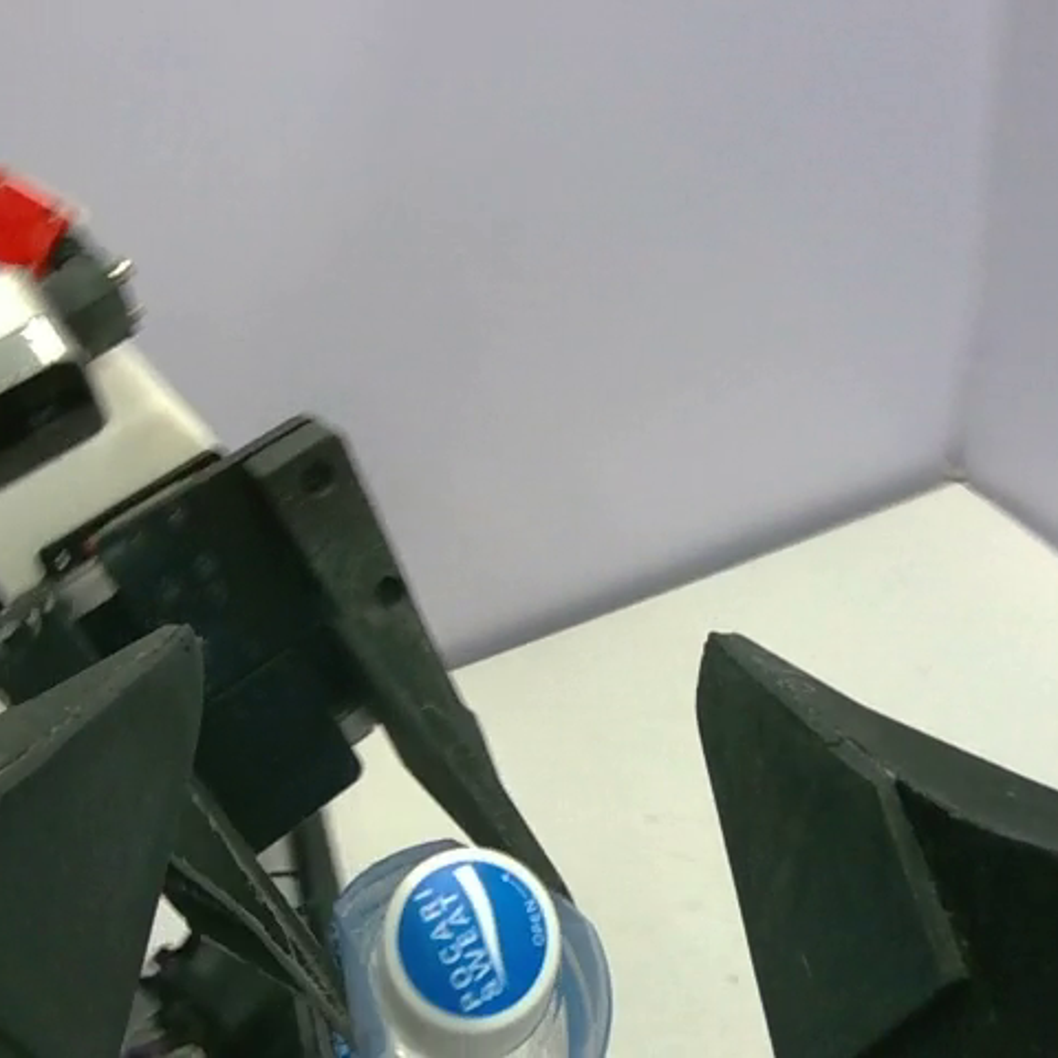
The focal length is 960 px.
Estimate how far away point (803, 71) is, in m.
0.703
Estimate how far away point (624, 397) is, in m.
0.815
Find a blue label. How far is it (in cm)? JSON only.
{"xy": [470, 931], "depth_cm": 15.7}
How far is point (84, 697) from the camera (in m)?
0.109
